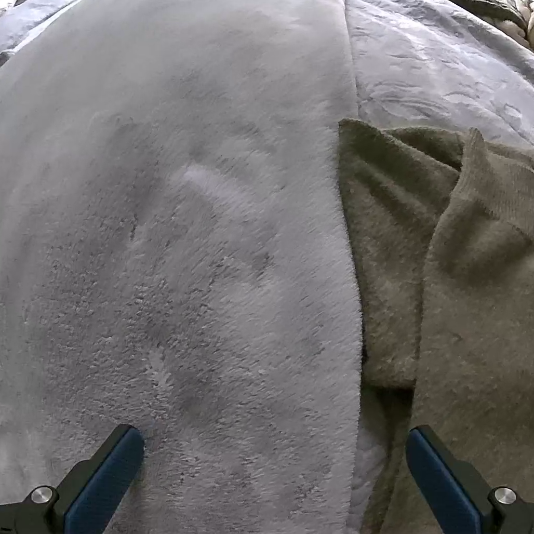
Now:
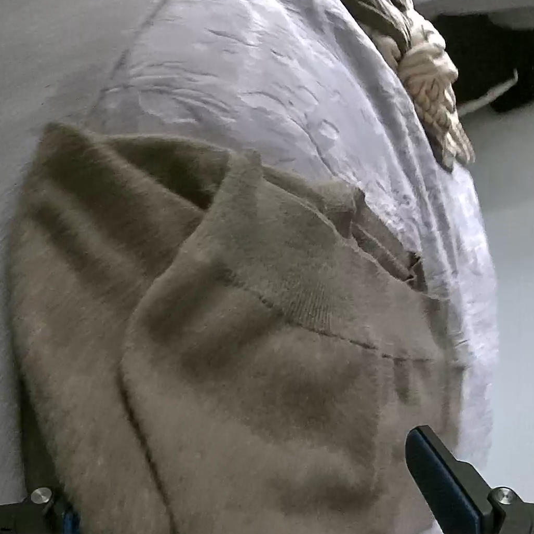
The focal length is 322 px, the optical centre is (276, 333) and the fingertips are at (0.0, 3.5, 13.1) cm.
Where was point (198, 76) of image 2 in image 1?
[408, 87]
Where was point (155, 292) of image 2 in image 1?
[443, 222]
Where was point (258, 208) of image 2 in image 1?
[492, 168]
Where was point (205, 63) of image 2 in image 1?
[407, 78]
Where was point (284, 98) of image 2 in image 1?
[471, 93]
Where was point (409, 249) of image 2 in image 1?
out of view
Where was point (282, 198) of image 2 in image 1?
[504, 161]
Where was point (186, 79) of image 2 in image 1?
[402, 90]
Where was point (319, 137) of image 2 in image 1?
[509, 117]
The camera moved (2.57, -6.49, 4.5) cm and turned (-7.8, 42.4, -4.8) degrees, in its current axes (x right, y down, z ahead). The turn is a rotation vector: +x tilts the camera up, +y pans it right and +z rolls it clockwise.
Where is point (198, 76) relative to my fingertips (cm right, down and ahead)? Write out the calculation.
Same point in image 1: (408, 87)
Lens distortion: large, but it mostly cancels out here
Without the rotation = (408, 87) rotated by (7.8, -42.4, 4.8) degrees = (183, 25)
Shift in y = 25 − 76 = -51 px
Pixels from centre = 25 − 333 = -308 px
Depth = (focal length × move down − pixels from centre × move ahead) ÷ shift = (322 × (-6.49) − (-308) × 4.5) ÷ (-51) = (-2089.78 − (-1386)) ÷ (-51) = -703.78 ÷ (-51) = 13.8 cm
Right of the camera ≈ -4.5 cm
Down from the camera ≈ -15.0 cm
Offset = (right, down, depth) − fingertips = (-4.5, -15.0, 13.8) − (0.0, 3.5, 13.1) = (-4.5, -18.5, 0.7) cm
Would the fingertips close on that exact spot? no
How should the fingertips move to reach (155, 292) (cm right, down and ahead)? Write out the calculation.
Same point in image 1: (443, 222)
Lens distortion: too large to triangulate
Depth by eye ≈ 11.1 cm
Right of the camera ≈ -4.5 cm
Down from the camera ≈ -1.5 cm
Offset = (right, down, depth) − fingertips = (-4.5, -1.5, 11.1) − (0.0, 3.5, 13.1) = (-4.5, -5.0, -2.0) cm
Would the fingertips close on that exact spot? no
